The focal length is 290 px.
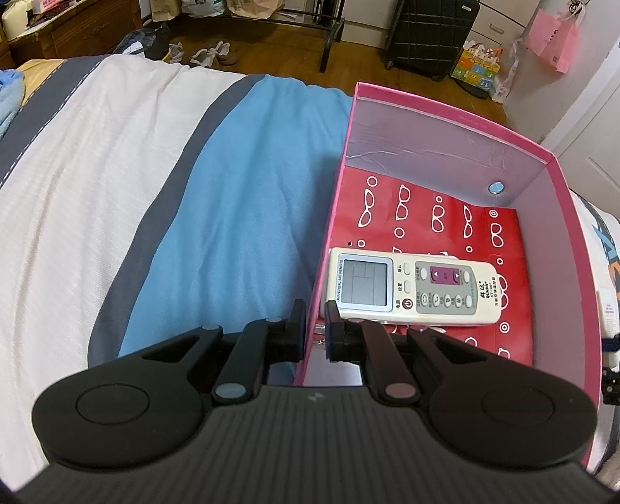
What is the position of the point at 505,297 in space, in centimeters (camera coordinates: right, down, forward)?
(17.5, 5.2, 21.7)

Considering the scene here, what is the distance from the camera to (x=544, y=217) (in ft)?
0.69

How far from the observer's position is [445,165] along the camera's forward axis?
25.0 cm

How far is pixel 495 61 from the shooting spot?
1.13m

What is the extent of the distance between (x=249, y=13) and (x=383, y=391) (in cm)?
139.4

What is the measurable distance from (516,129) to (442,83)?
0.48 metres

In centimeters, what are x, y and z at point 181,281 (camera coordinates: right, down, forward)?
(-10.5, 3.3, 21.5)

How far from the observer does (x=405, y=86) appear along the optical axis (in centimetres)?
117.6

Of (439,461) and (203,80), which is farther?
(203,80)

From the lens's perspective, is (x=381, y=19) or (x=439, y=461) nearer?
(x=439, y=461)

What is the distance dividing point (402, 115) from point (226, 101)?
0.717ft

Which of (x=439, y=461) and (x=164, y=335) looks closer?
(x=439, y=461)

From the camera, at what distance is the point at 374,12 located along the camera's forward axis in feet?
3.67

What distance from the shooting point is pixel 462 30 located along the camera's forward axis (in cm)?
94.6

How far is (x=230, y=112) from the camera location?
1.010 feet

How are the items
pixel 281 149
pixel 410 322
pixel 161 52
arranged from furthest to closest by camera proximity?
pixel 161 52, pixel 281 149, pixel 410 322

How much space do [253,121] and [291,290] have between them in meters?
0.20

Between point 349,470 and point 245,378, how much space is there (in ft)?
0.11

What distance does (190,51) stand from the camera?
42.43 inches

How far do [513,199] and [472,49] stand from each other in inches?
57.60

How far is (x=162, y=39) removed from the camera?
63.6 cm

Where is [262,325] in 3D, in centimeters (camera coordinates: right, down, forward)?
(-1.8, 3.0, 9.9)

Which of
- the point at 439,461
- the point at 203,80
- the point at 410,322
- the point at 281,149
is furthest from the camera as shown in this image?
the point at 203,80
